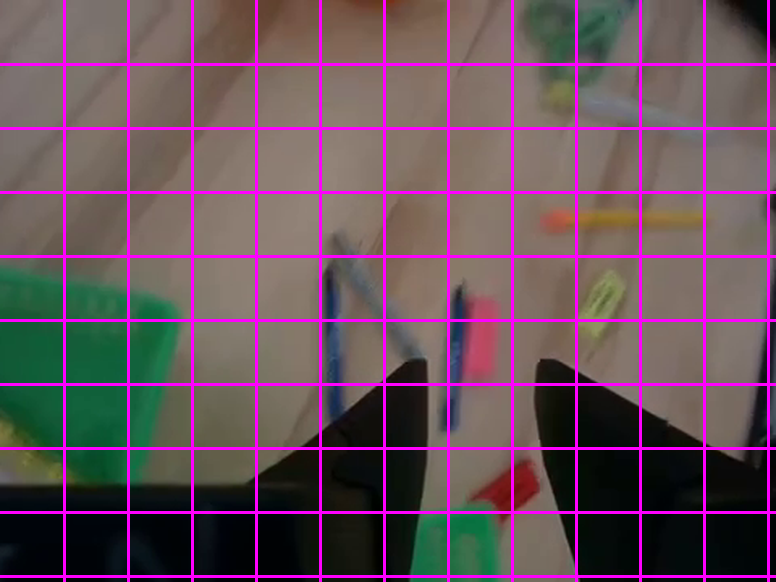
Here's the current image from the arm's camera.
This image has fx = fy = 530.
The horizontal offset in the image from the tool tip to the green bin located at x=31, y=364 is 19 cm left.
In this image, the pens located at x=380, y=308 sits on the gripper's left.
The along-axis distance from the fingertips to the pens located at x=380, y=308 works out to 18 cm.
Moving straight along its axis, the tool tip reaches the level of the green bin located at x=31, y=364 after 10 cm.
